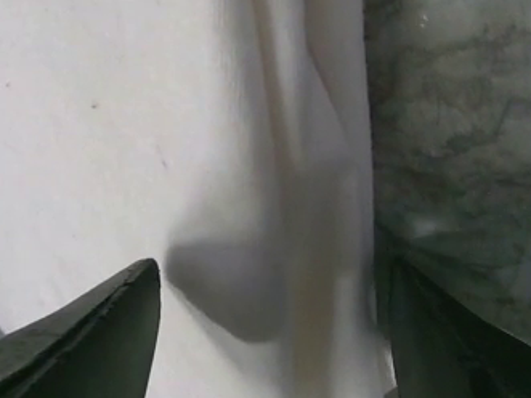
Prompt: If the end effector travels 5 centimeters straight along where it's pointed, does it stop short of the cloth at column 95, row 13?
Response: No

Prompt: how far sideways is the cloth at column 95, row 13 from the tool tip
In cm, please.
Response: Left by 3.5 centimeters

